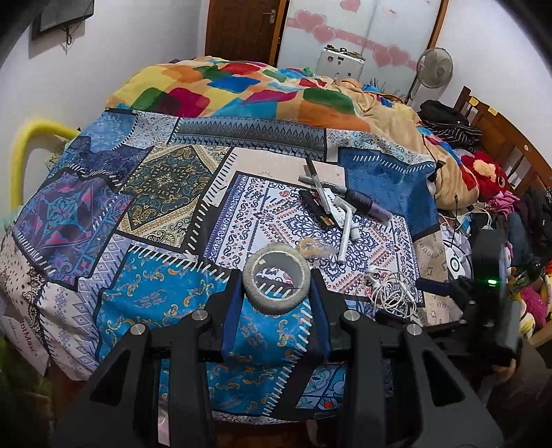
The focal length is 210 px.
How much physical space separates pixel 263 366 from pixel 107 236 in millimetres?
273

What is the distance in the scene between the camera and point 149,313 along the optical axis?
7.34 inches

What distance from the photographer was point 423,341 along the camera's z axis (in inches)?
2.09

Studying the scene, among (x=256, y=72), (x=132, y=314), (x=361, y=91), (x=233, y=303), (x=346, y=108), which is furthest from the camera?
(x=361, y=91)

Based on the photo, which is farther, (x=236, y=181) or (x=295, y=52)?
(x=295, y=52)

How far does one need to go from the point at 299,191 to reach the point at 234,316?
0.855ft

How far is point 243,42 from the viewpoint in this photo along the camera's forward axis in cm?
183.4

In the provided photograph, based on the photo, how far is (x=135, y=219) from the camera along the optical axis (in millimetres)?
260

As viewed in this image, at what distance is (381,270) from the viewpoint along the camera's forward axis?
26.6 centimetres

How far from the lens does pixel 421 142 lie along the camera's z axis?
543mm

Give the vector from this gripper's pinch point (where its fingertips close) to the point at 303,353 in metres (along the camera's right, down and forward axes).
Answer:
(0.030, 0.108, 0.066)

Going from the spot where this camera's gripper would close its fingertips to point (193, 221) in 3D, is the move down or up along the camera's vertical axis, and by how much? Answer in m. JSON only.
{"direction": "up", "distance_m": 0.036}

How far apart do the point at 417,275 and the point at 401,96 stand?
2305 mm

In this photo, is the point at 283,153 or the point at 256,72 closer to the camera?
the point at 283,153

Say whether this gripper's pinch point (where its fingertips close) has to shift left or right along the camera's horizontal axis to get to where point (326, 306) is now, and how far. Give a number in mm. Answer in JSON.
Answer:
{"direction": "right", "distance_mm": 21}

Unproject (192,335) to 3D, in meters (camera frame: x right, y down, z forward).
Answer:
(-0.030, 0.041, 0.064)

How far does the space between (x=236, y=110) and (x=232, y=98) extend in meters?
0.091

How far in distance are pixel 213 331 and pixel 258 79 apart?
2.592 feet

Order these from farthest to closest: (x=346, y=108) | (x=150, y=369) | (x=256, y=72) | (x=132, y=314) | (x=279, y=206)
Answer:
(x=256, y=72) > (x=346, y=108) > (x=279, y=206) > (x=132, y=314) > (x=150, y=369)

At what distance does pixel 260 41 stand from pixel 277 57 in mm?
687

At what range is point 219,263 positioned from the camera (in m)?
0.241

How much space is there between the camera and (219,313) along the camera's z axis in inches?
3.13

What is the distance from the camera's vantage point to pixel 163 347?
60mm

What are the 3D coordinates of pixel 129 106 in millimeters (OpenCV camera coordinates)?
(-440, -347, 447)

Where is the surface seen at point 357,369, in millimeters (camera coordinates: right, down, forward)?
(24, 44, 49)

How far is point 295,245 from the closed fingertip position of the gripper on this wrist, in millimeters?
142

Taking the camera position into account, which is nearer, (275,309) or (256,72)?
(275,309)
